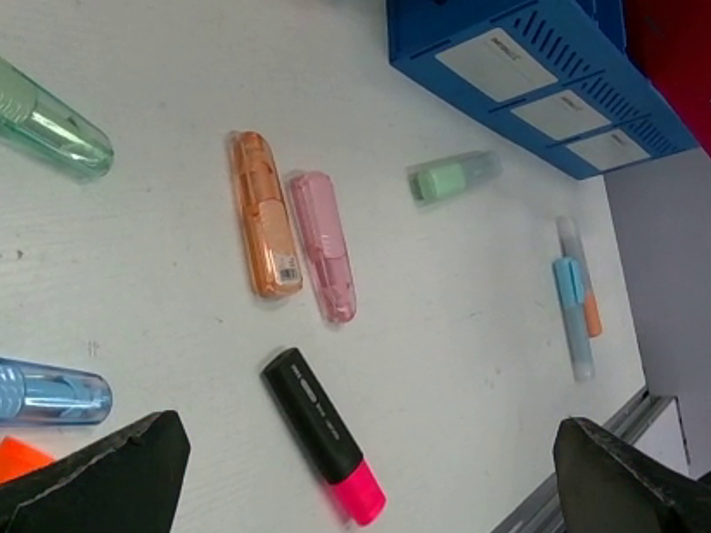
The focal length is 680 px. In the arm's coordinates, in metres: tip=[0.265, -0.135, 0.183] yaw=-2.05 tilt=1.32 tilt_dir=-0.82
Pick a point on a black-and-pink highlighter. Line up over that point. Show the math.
Black-and-pink highlighter: pixel (319, 426)
Where the gripper would land: (24, 471)
Error right in the image ≈ 0.139 m
Error up in the image ≈ 0.034 m
Image right, in the arm's axes = (cos(yaw), sin(yaw)) = (cos(-2.05), sin(-2.05)) = (-0.461, -0.887)
Image up, in the arm's axes = (-sin(yaw), cos(yaw)) = (0.887, -0.461)
Move = error right × image right + error up × image up = 0.139 × (-0.461, -0.887) + 0.034 × (0.887, -0.461) = (-0.034, -0.139) m
Goal = tip + move = (0.265, -0.135) + (-0.034, -0.139) = (0.231, -0.274) m
Distance to move = √((-0.034)² + (-0.139)²) = 0.143 m
Lined up before moving (within 0.02 m)? 0.143 ≥ 0.02, so no
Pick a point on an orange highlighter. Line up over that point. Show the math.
Orange highlighter: pixel (269, 234)
Where the gripper would land: (24, 471)
Error right in the image ≈ 0.095 m
Error up in the image ≈ 0.125 m
Image right, in the arm's axes = (cos(yaw), sin(yaw)) = (cos(-2.05), sin(-2.05)) = (-0.461, -0.887)
Image up, in the arm's axes = (-sin(yaw), cos(yaw)) = (0.887, -0.461)
Move = error right × image right + error up × image up = 0.095 × (-0.461, -0.887) + 0.125 × (0.887, -0.461) = (0.067, -0.142) m
Goal = tip + move = (0.265, -0.135) + (0.067, -0.142) = (0.332, -0.277) m
Distance to move = √(0.067² + (-0.142)²) = 0.157 m
Lined up before moving (within 0.02 m)? 0.157 ≥ 0.02, so no
